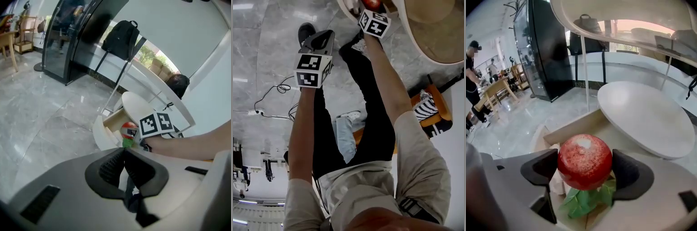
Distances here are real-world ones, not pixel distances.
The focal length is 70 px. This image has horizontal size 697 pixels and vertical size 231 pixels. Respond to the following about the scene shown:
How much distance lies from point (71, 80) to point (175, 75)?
4.301 feet

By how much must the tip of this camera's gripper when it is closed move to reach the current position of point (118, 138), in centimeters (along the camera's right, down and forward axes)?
(-0.7, 7.0, 23.8)

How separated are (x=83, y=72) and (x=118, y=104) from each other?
0.68 metres

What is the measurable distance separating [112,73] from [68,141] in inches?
34.31

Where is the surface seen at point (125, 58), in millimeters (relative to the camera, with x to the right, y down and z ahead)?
(108, -686, 670)

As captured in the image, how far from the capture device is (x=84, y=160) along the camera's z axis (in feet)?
0.22

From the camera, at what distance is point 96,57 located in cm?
70.9

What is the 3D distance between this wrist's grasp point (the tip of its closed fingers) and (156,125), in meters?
0.10

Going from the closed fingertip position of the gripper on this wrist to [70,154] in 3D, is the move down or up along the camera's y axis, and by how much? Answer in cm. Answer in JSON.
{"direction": "down", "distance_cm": 16.3}

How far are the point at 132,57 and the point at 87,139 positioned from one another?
101.4cm

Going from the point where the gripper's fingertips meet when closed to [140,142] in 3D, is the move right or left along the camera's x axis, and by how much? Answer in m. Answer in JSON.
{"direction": "right", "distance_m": 0.052}

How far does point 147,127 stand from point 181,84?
91.8cm

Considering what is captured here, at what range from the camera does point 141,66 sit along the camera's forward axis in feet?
0.80

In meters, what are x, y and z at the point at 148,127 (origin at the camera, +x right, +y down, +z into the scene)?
(0.093, 0.033, 0.178)

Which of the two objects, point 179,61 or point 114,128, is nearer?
point 114,128

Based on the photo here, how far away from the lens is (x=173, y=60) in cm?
61.8

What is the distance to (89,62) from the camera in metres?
0.78

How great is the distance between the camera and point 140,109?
0.56m

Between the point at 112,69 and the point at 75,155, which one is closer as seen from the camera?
the point at 75,155

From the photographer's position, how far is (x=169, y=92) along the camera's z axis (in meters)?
0.18

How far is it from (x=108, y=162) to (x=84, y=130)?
43.0cm

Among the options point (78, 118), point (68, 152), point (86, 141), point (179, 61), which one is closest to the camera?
point (68, 152)

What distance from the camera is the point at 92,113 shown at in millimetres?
562

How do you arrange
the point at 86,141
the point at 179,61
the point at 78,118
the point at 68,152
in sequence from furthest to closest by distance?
the point at 179,61
the point at 78,118
the point at 86,141
the point at 68,152

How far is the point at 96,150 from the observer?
15.94 inches

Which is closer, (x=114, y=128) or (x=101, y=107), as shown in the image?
(x=114, y=128)

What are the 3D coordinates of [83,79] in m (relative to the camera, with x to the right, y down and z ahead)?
(-0.425, -0.462, 0.797)
